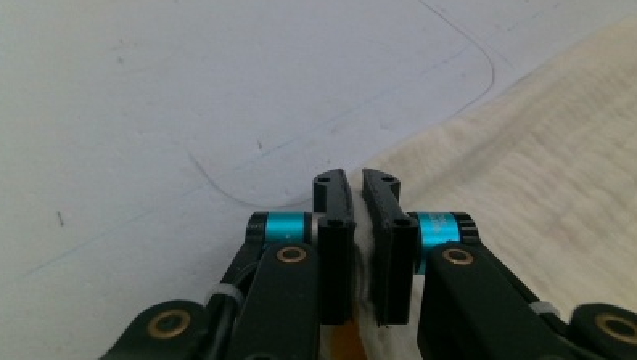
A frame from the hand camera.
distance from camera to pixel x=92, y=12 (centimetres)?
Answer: Close to 15.6 cm.
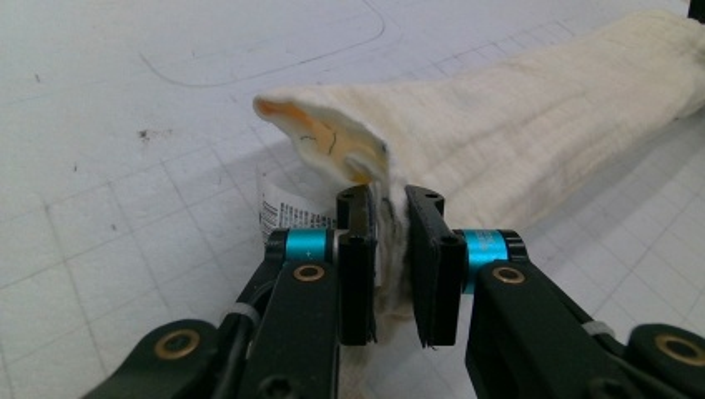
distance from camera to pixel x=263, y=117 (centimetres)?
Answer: Close to 12.5 cm.
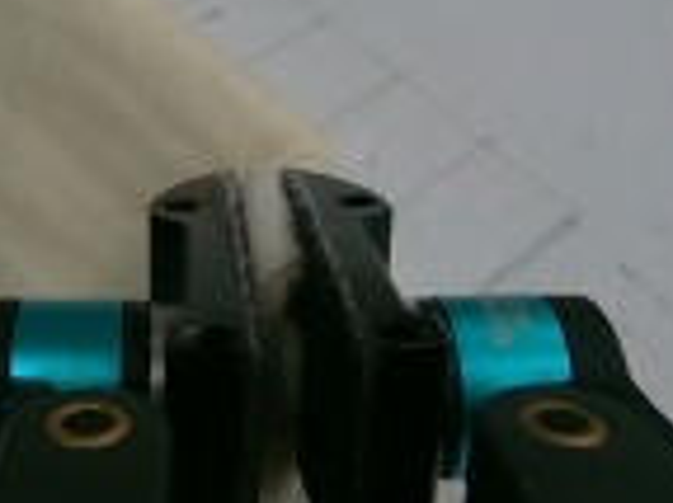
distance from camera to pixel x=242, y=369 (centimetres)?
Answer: Close to 7.7 cm.
